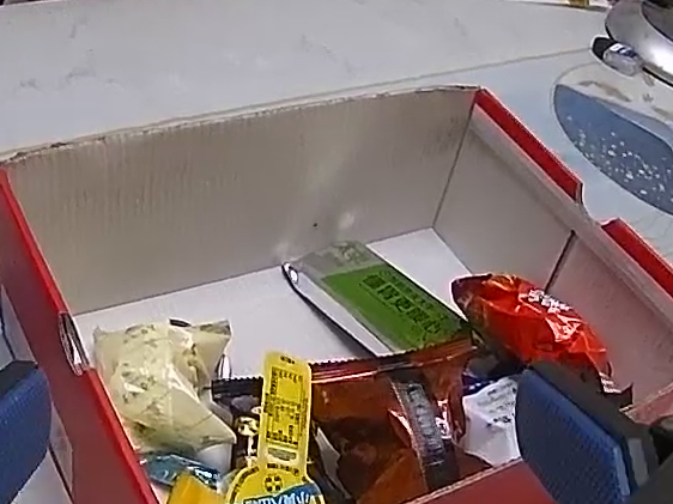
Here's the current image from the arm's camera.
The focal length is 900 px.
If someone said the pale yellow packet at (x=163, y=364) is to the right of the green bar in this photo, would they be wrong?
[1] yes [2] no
[1] yes
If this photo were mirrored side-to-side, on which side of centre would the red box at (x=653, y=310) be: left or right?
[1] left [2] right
[1] left
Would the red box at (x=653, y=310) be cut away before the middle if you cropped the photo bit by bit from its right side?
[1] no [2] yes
[2] yes
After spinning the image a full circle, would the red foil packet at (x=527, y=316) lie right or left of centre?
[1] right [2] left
[1] right
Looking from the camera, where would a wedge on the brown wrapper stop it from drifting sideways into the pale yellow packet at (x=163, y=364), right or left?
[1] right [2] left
[2] left
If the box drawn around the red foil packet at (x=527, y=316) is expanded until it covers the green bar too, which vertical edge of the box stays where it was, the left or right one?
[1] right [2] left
[1] right
